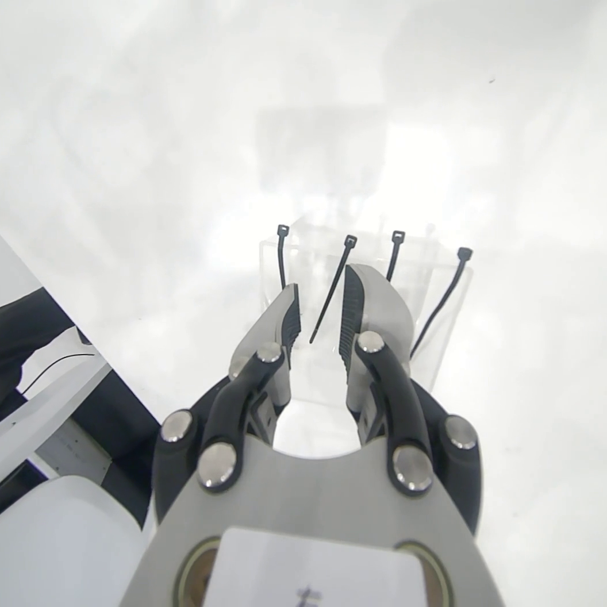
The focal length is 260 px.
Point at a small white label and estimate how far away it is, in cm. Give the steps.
Pixel: (260, 568)
Endpoints: (214, 567), (421, 567)
Apparent size = 421 - 214 = 207 px
Actual size ≈ 3.5 cm
Depth = focal length × actual size / apparent size = 260 × 3.5 / 207 = 4.4 cm
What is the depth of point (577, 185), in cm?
12.3
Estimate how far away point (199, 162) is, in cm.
15.2
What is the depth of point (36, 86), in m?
0.151
